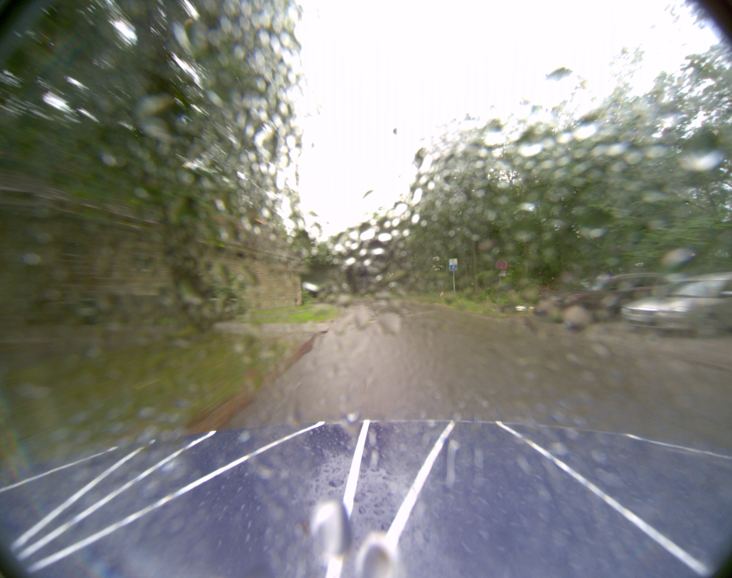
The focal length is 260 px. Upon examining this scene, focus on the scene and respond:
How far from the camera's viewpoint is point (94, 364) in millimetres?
5003

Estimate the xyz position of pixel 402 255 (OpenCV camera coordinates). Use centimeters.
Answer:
(650, -684, 4824)

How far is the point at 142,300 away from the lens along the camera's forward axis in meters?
10.9

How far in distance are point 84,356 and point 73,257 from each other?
19.8 feet

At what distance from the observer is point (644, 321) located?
6933 millimetres

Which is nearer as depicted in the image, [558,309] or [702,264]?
[558,309]

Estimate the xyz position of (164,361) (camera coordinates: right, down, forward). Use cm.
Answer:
(-403, 139, 510)

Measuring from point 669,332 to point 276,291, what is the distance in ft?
76.1

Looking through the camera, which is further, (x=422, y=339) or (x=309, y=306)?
(x=309, y=306)

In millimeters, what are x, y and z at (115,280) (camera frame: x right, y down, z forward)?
(-10398, -449, 10617)

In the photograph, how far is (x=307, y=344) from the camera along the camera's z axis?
27.3ft

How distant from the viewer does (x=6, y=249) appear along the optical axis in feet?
26.6

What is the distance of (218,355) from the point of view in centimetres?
567

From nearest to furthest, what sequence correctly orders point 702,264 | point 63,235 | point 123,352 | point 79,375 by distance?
1. point 79,375
2. point 123,352
3. point 63,235
4. point 702,264

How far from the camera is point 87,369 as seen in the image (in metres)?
4.62

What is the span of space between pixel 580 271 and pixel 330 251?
133ft

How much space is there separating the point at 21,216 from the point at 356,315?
1422 cm

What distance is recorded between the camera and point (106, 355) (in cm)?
594

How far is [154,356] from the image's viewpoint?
5.41m

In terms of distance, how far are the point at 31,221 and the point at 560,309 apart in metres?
18.2

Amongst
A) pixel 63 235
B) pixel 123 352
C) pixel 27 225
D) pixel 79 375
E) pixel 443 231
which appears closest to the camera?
pixel 79 375

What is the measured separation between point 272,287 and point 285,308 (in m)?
2.22

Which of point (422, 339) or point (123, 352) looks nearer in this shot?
point (123, 352)
